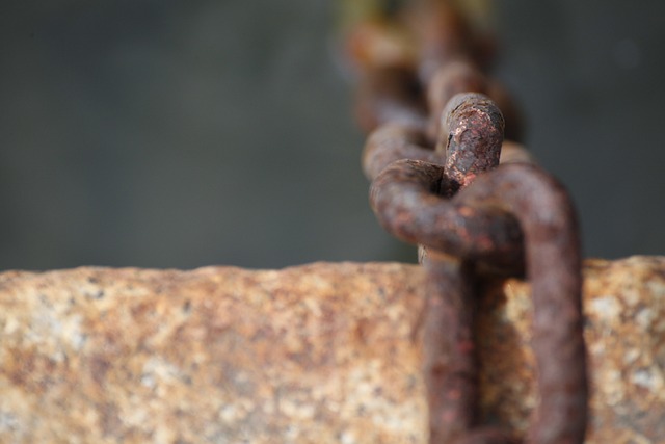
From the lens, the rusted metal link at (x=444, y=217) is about 23.8 centimeters away.
